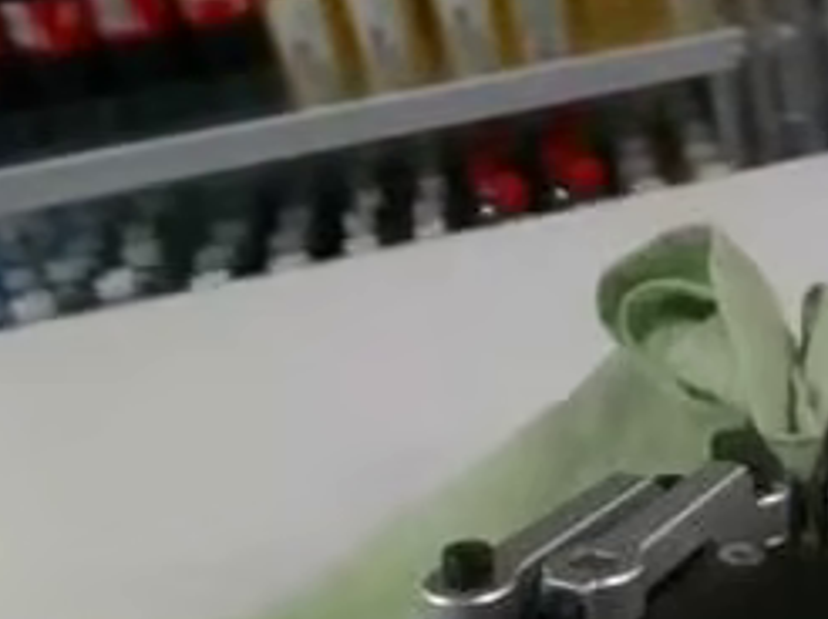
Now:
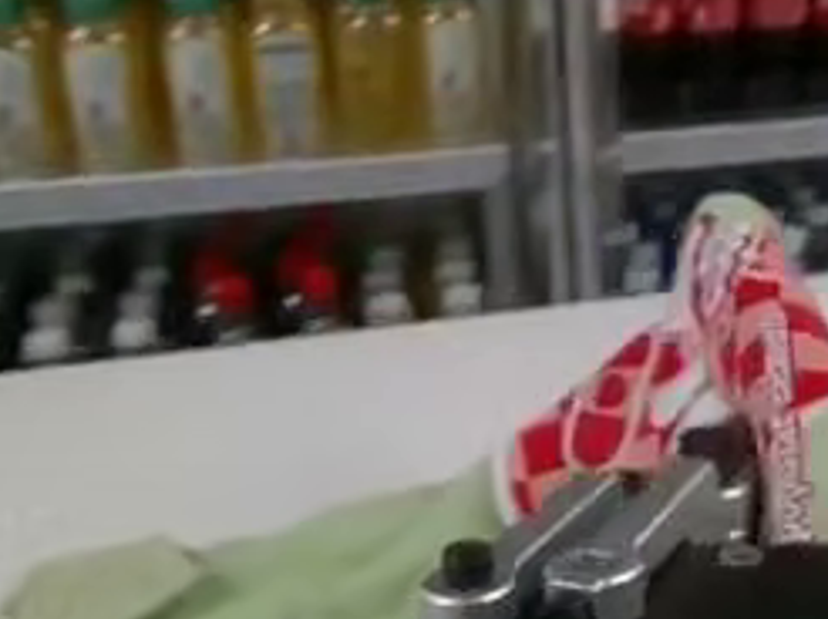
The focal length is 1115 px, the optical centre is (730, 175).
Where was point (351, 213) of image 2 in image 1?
[599, 107]
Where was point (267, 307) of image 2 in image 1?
[540, 201]
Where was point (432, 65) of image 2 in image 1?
out of view
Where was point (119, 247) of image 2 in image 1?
[398, 160]
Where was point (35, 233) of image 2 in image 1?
[328, 156]
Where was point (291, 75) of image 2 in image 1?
out of view
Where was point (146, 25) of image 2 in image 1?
out of view
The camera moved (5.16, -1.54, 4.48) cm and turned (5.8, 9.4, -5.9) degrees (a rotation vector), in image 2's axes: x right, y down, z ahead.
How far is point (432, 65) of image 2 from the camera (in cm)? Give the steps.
Same point in image 1: out of view, so can't triangulate
Estimated depth: about 101.6 cm
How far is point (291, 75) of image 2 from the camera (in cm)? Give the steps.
Same point in image 1: out of view, so can't triangulate
Estimated depth: about 97.5 cm
